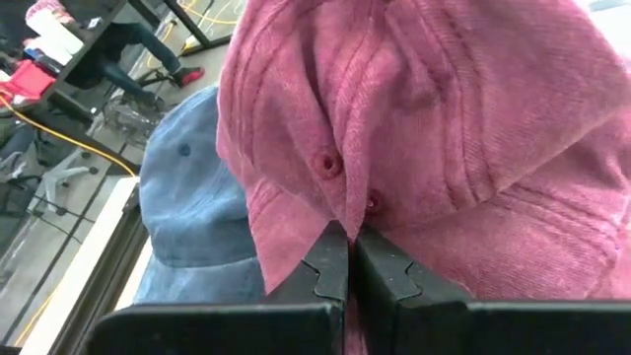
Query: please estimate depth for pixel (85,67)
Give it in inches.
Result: 87.7
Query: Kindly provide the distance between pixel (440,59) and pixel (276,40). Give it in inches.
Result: 2.0
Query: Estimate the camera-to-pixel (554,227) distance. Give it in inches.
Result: 3.9
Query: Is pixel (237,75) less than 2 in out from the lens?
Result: no
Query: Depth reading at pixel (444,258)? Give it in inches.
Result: 4.1
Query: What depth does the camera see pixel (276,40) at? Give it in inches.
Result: 3.9
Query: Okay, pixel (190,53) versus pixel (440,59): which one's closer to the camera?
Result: pixel (440,59)
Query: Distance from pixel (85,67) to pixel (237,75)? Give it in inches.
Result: 109.6
